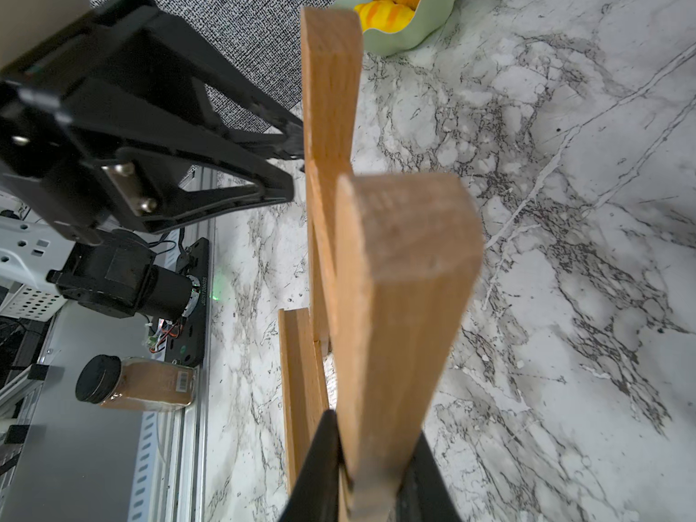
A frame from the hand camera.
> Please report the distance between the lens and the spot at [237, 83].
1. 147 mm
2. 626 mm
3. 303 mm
1. 147 mm
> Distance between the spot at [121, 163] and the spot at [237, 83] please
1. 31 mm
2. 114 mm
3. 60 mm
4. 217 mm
3. 60 mm
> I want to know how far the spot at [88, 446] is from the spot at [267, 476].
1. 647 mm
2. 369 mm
2. 369 mm
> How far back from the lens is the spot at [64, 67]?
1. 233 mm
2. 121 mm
2. 121 mm
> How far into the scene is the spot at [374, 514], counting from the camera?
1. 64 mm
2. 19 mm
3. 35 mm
1. 64 mm
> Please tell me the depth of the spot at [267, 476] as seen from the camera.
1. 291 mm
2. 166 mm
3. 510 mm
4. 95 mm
1. 291 mm
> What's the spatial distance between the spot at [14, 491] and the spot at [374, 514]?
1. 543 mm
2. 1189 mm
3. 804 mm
3. 804 mm
